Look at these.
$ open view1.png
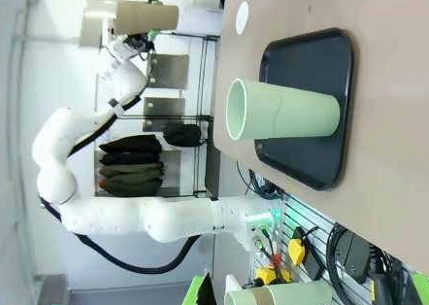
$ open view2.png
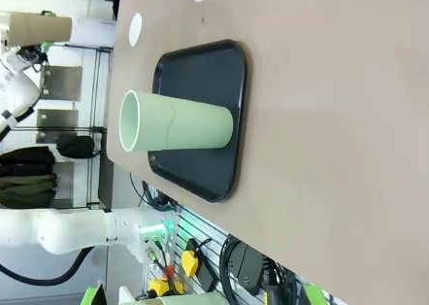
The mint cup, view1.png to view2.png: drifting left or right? left
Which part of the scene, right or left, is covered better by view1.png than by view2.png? left
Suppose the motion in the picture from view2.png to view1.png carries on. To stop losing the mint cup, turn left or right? right
